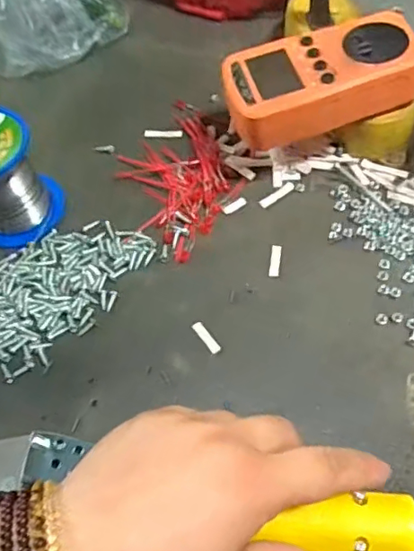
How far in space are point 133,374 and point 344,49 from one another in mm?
250

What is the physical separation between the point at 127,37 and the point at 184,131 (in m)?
0.13

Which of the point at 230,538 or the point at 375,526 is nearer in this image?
the point at 230,538

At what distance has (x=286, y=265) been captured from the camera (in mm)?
357

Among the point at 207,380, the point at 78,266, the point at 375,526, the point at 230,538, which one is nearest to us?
the point at 230,538

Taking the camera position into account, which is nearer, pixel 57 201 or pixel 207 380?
pixel 207 380

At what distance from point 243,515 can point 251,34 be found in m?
0.43

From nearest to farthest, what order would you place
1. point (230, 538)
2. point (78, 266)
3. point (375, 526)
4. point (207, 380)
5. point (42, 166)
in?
point (230, 538), point (375, 526), point (207, 380), point (78, 266), point (42, 166)

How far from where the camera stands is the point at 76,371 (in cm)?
32.7

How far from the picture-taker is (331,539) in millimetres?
228

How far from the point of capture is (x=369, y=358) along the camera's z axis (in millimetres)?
317

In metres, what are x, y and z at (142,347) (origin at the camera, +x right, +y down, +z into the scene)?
(-0.039, 0.045, 0.330)

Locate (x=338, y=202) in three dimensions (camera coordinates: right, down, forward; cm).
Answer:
(9.2, -5.1, 37.7)

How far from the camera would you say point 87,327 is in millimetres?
345

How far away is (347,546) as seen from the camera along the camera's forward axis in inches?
8.92

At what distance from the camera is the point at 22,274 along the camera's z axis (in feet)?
1.20

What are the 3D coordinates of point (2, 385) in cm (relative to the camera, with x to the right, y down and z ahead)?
(-12.3, 6.7, 32.7)

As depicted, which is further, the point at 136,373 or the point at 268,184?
the point at 268,184

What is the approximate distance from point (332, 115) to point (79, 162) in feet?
0.69

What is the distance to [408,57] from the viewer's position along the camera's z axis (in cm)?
35.2

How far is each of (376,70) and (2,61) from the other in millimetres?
312

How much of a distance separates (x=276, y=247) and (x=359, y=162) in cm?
9.3

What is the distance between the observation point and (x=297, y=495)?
0.21m
